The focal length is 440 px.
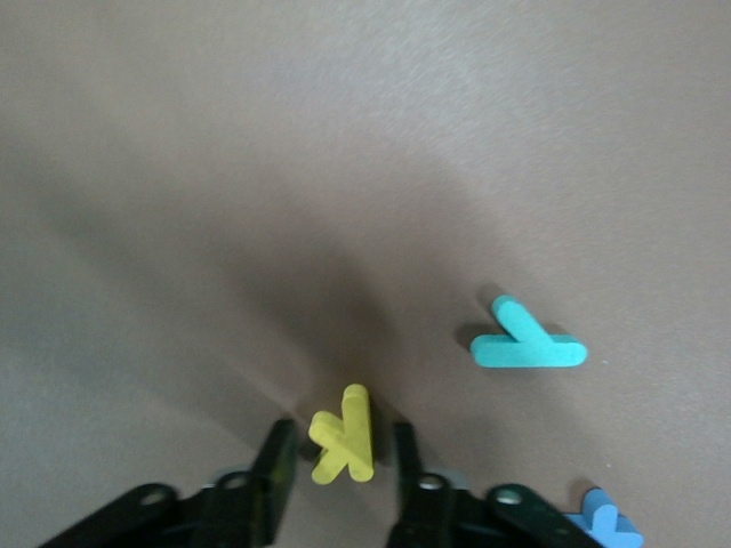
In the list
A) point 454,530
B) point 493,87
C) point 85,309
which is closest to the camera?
point 454,530

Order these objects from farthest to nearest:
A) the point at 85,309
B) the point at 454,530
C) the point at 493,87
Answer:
the point at 85,309, the point at 493,87, the point at 454,530

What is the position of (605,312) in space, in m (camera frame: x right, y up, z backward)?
(0.075, -0.011, -0.140)

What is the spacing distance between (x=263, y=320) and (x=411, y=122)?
77mm

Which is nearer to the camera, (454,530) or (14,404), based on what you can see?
(454,530)

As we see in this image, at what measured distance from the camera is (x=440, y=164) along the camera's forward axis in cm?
13.0

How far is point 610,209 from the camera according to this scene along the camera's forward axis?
132 mm

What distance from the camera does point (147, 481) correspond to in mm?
162

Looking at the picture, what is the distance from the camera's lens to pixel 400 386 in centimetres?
14.9

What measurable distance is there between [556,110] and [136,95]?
0.397ft

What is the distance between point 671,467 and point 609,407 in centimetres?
3.4

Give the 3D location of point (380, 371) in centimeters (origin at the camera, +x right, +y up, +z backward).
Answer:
(0.4, -3.1, -14.8)

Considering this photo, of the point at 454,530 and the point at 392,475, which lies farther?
the point at 392,475

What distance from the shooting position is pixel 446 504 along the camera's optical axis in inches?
4.24

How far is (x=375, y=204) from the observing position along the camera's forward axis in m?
0.134

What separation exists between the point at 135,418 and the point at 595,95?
0.181 m

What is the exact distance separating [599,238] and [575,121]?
0.035 m

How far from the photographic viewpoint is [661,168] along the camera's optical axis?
128mm

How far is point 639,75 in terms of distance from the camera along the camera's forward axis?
0.400ft

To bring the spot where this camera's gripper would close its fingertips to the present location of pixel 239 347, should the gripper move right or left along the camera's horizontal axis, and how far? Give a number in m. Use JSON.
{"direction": "left", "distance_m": 0.033}

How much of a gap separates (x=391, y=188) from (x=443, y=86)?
0.105 ft

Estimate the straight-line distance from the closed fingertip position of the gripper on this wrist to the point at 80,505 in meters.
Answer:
0.102

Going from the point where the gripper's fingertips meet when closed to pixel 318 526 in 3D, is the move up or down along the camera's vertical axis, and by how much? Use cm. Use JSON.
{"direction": "down", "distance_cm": 3.1}

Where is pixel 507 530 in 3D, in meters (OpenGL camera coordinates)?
(0.031, -0.057, -0.099)

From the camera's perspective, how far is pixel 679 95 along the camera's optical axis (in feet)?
0.403

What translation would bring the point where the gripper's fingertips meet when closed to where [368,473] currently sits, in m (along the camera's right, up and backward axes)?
(0.010, -0.004, 0.015)
